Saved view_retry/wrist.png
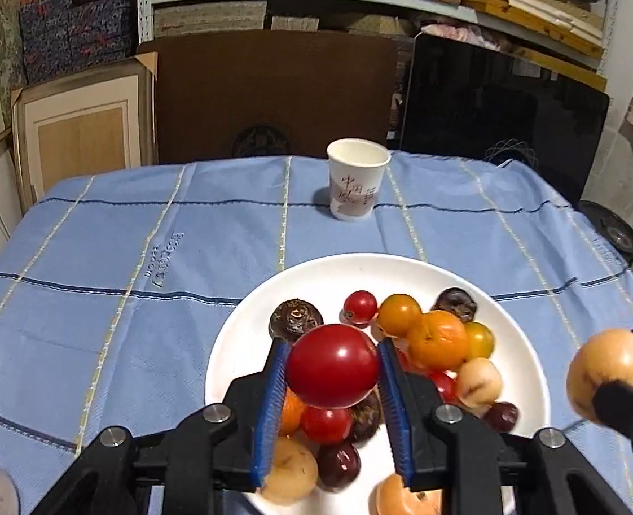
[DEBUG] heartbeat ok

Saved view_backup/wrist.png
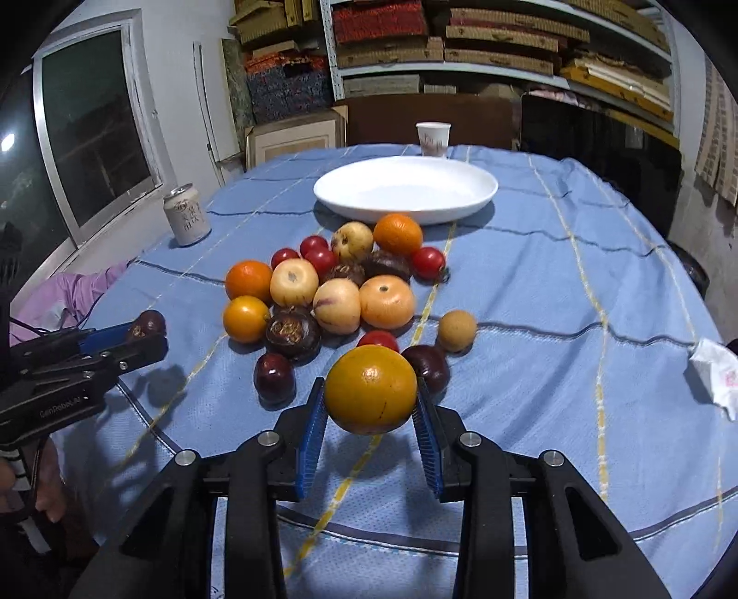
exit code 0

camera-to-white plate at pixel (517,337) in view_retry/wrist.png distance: 26 centimetres
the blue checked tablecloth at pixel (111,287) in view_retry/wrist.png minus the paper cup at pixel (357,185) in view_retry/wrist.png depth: -7 centimetres
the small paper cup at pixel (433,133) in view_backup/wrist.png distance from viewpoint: 48 centimetres
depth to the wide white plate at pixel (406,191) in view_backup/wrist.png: 39 centimetres
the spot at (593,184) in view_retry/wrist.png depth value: 130 centimetres
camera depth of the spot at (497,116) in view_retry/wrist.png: 109 centimetres
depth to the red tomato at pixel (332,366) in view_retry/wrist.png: 10 centimetres
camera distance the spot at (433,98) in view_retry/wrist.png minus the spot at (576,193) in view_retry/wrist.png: -26 centimetres
